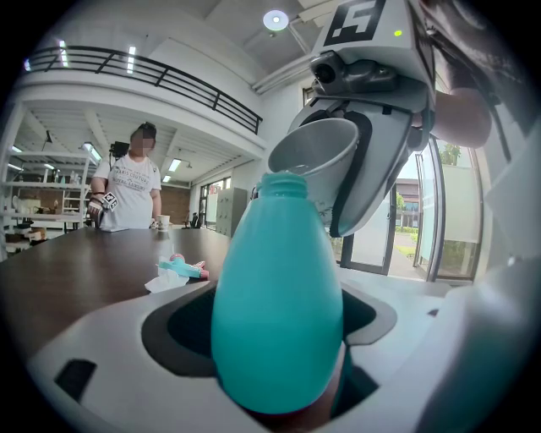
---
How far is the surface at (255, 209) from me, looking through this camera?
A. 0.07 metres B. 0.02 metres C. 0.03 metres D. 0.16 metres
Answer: A.
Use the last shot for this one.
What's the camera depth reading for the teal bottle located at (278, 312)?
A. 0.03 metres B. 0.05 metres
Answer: B.
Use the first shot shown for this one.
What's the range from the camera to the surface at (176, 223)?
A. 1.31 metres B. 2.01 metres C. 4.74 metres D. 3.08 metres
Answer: C.
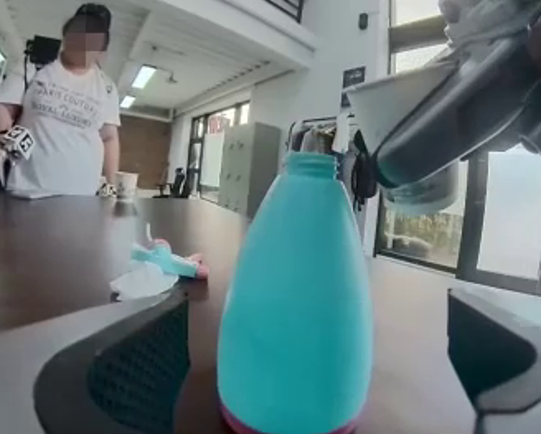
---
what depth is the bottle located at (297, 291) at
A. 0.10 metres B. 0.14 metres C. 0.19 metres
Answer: A.
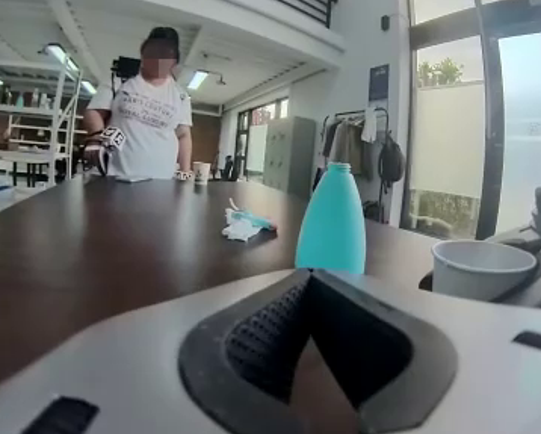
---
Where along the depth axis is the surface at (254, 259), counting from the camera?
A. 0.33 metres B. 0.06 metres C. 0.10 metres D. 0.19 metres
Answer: A.
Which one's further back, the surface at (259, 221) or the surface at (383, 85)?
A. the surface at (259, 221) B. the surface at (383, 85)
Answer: B.
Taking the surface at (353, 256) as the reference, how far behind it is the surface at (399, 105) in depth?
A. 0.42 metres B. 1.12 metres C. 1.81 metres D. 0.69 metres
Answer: C.
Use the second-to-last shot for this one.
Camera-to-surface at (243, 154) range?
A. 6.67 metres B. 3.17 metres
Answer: B.
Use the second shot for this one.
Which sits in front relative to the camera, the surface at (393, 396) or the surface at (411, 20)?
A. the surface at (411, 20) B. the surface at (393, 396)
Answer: B.
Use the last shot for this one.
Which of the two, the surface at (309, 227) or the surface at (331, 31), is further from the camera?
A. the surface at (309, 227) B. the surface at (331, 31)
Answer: B.
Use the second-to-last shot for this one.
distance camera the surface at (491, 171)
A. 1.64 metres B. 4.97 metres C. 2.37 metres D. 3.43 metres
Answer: A.
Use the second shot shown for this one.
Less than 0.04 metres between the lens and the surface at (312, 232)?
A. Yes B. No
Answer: B.
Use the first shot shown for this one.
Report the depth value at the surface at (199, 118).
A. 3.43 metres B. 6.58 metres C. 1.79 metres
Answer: C.
